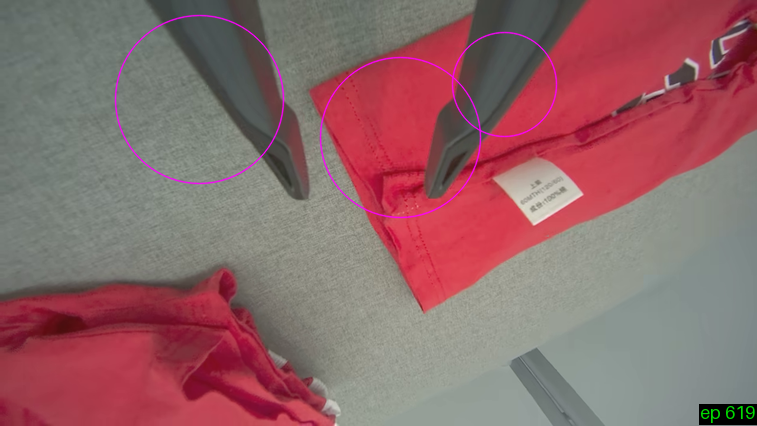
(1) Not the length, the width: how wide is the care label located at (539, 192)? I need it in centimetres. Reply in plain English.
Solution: The real-world width of the care label located at (539, 192) is close to 2.7 centimetres.
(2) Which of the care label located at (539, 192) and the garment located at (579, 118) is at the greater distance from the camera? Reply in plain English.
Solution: Looking at the care label located at (539, 192) and the garment located at (579, 118), the one further back is the garment.
